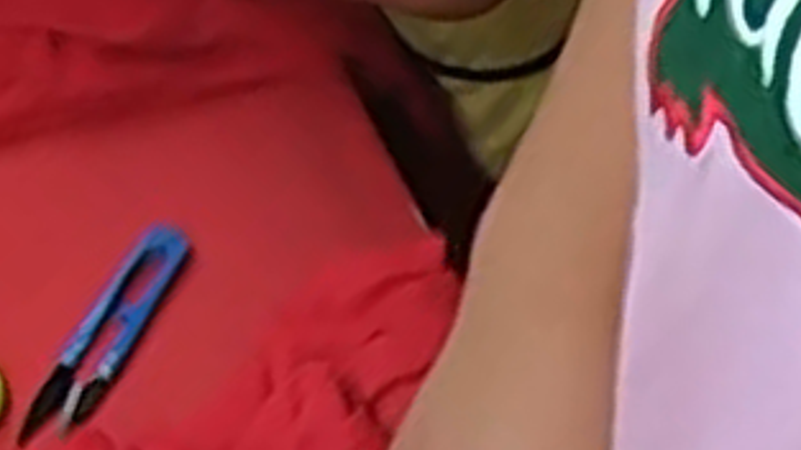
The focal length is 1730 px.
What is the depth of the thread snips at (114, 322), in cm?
65.8
